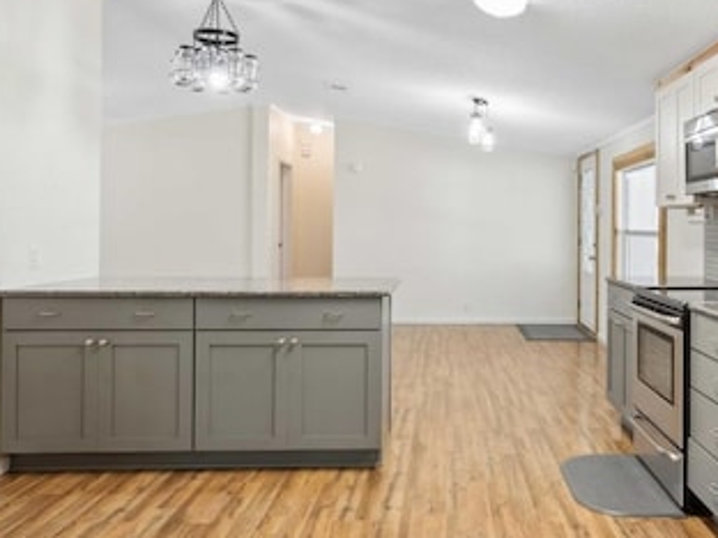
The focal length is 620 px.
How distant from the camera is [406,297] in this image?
8.03 meters

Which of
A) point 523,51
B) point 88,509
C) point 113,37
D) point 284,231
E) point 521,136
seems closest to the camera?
point 88,509

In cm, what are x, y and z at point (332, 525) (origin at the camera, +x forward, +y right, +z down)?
(264, -7, 103)

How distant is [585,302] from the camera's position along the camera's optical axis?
7.30 m

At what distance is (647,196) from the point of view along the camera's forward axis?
566 cm

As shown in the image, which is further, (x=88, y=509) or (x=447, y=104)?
(x=447, y=104)

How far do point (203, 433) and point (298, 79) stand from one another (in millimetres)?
3703

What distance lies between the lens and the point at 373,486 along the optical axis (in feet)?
9.87

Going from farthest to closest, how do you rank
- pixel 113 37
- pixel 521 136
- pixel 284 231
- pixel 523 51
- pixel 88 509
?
pixel 284 231 → pixel 521 136 → pixel 113 37 → pixel 523 51 → pixel 88 509

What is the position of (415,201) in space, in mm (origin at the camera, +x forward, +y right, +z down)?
(7965, 784, -881)

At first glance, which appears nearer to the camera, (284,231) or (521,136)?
(521,136)

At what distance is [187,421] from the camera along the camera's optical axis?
3.30 m

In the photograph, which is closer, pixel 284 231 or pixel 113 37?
pixel 113 37

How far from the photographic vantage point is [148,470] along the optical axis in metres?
3.39

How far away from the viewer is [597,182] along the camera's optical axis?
21.8 ft

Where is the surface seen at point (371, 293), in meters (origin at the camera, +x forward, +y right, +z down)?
(3.12, 0.09, 0.11)

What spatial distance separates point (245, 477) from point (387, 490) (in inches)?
28.5

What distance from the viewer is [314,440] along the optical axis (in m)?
3.22

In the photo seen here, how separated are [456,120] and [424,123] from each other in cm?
66

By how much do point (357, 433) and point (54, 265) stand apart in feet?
6.25

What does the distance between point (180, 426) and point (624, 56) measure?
3.15m

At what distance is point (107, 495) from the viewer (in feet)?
10.3

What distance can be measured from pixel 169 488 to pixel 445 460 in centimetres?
130
